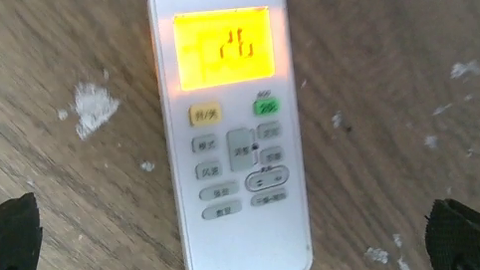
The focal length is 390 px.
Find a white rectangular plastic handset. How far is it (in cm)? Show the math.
Pixel: (221, 41)
Edges: (168, 144), (299, 130)
Size in the image = sqrt((299 - 168)**2 + (144 - 130)**2) = 132 px
Real size ~ 5.4 cm
Distance from the camera = focal length * real size / size in the image = 390 * 5.4 / 132 = 16.0 cm
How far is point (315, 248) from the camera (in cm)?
18.8
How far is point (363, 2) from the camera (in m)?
0.192
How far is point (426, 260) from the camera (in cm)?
8.7
